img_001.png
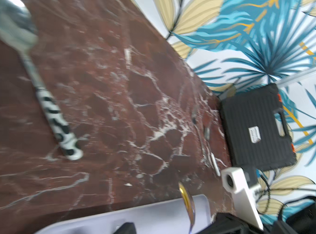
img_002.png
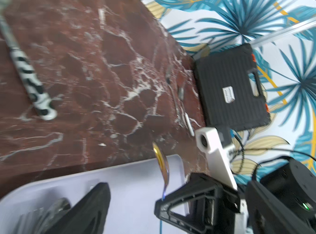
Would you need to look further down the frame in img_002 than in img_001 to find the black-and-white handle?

no

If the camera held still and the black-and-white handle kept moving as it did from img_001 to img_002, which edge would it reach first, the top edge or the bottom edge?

the top edge

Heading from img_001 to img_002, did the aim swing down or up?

down

